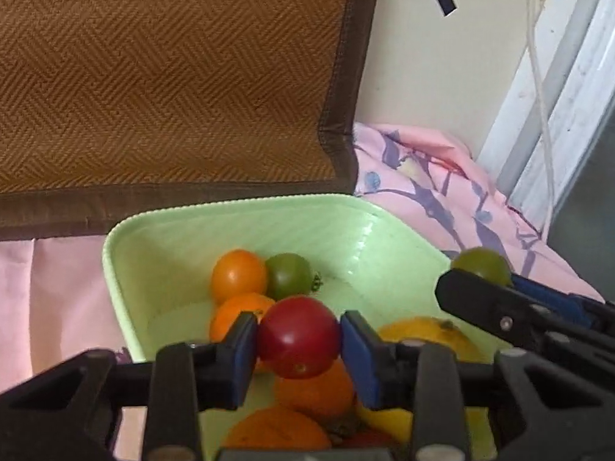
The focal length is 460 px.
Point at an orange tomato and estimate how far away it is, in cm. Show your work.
Location: (238, 271)
Edge pixels: (210, 280), (266, 268)
Apparent size = sqrt((266 - 210)**2 + (280 - 268)**2) = 57 px
Real size ~ 2.9 cm
Distance = focal length * real size / apparent size = 460 * 2.9 / 57 = 23.4 cm
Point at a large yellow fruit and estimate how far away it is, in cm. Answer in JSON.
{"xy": [397, 422], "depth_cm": 16.7}
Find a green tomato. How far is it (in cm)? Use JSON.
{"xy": [485, 263], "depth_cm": 17.8}
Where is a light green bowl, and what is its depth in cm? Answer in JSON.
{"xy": [377, 269], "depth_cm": 27.4}
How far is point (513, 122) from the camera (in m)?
0.535
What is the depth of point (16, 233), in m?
0.245
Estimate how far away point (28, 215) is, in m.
0.256
